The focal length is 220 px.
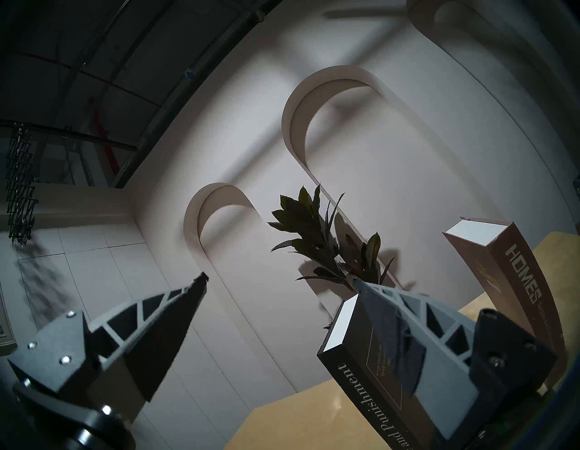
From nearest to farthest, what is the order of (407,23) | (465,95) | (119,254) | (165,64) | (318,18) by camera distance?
(465,95) → (407,23) → (318,18) → (119,254) → (165,64)

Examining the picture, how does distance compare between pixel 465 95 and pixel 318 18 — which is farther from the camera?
pixel 318 18

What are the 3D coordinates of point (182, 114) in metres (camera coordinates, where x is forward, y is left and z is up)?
(2.013, 0.989, 1.052)

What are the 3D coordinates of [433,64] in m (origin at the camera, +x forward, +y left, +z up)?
(1.226, -0.991, 1.057)

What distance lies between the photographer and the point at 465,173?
126.6cm

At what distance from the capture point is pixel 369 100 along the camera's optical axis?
1.57 m

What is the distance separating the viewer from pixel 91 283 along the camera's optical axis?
1474mm

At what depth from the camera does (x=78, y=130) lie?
9.683 ft

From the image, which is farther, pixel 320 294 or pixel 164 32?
pixel 164 32

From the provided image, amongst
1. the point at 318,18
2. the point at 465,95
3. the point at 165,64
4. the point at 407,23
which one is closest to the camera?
the point at 465,95

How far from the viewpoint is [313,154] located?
5.760 ft

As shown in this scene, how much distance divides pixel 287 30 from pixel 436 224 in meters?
1.90

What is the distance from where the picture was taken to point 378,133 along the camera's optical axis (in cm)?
156.1

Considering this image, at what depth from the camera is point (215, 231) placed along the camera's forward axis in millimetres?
2123

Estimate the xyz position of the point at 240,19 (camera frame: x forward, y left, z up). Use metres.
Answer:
(1.703, 0.399, 1.839)

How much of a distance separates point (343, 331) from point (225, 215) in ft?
6.30

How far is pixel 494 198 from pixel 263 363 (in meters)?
2.09

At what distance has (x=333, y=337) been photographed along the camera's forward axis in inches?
10.62

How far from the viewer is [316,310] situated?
175.9 cm

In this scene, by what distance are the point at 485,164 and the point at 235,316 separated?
219.5 cm

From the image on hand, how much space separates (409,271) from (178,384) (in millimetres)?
1947

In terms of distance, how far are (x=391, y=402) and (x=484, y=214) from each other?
1661mm

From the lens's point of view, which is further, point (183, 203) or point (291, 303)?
point (183, 203)
